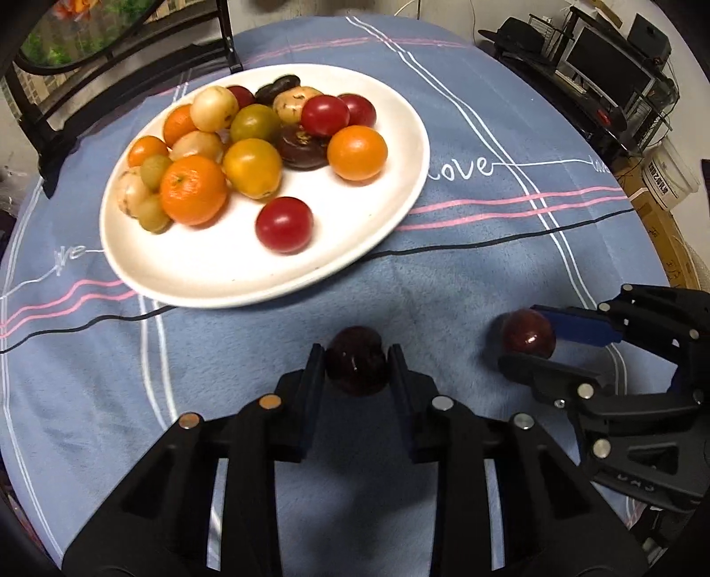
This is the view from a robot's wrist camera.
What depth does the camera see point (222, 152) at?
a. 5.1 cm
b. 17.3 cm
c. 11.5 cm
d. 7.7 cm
b. 17.3 cm
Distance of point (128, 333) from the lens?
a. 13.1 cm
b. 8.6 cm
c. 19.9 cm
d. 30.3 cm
a. 13.1 cm
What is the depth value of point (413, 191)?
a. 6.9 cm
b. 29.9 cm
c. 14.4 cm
c. 14.4 cm
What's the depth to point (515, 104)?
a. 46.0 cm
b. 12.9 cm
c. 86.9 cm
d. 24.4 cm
d. 24.4 cm
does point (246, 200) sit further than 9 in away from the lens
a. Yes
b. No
b. No
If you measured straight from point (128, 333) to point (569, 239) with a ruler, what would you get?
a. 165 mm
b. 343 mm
b. 343 mm
